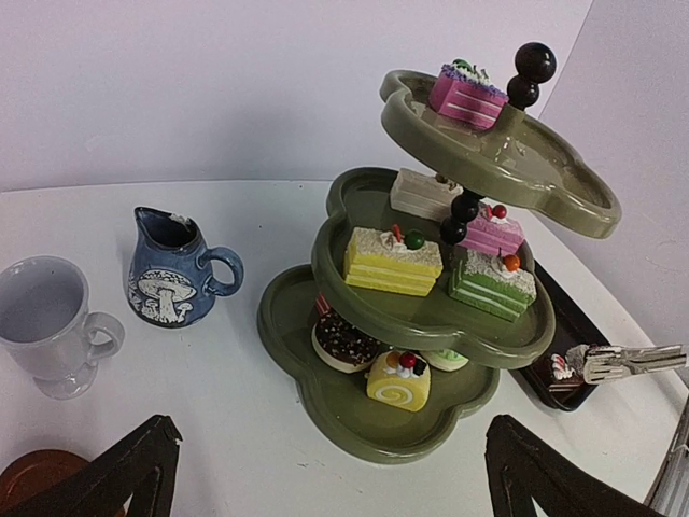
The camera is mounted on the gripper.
the white mug lateral offset relative to the gripper: 23.9 cm to the left
end effector to the white mug axial: 12.6 cm
the dark-blue pot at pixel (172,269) left-right relation to gripper: left
the dark-blue pot depth estimate: 30.2 cm
